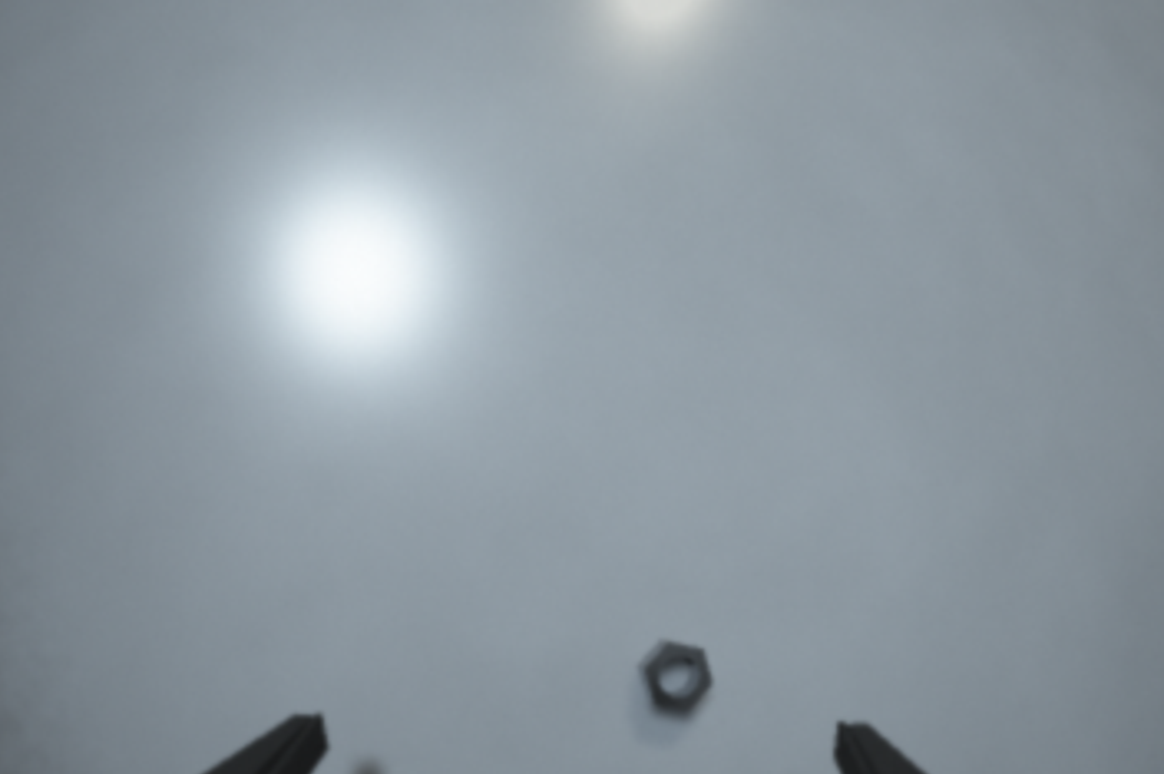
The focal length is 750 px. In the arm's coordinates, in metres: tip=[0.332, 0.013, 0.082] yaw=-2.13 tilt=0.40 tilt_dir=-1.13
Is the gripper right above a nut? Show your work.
Nut: at (692, 676)
Spot straight below the gripper: (547, 703)
Gap right in the image ≈ 0.030 m
Gap up in the image ≈ 0.006 m
Image right, in the arm's axes = (cos(yaw), sin(yaw)) = (cos(-2.13), sin(-2.13)) = (-0.531, -0.848)
Image up, in the arm's axes = (-sin(yaw), cos(yaw)) = (0.848, -0.531)
Move = gap right · image right + gap up · image up = 0.030 · (-0.531, -0.848) + 0.006 · (0.848, -0.531) = (-0.011, -0.029) m
New position = tip + move = (0.332, 0.013) + (-0.011, -0.029) = (0.321, -0.016) m
Length of the move = √((-0.011)² + (-0.029)²) = 0.031 m
Lined up (within 0.02 m)? 0.031 ≥ 0.02, so no
